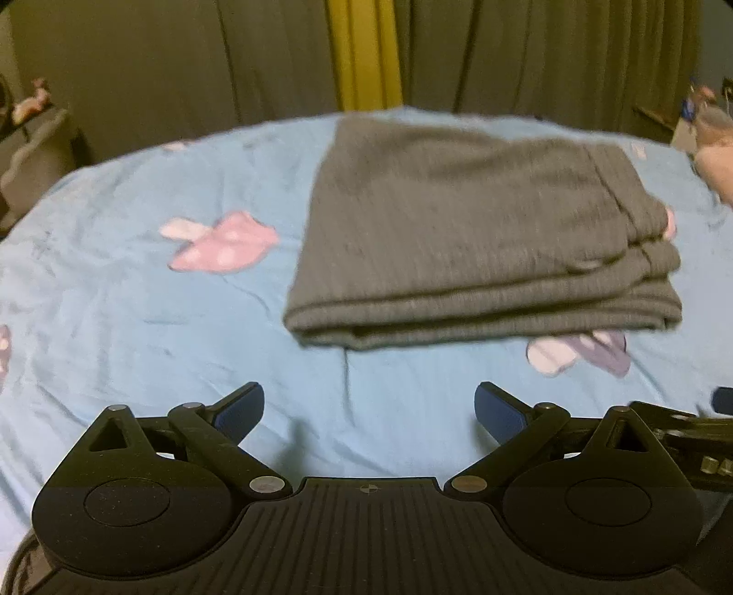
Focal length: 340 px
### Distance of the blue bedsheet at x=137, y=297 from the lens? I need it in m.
0.273

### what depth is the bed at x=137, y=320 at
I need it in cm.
25.4

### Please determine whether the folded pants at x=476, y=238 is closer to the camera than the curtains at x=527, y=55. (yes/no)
yes

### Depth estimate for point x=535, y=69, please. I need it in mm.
984

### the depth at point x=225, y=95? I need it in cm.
106.7

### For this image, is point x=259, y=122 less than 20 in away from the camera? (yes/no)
no

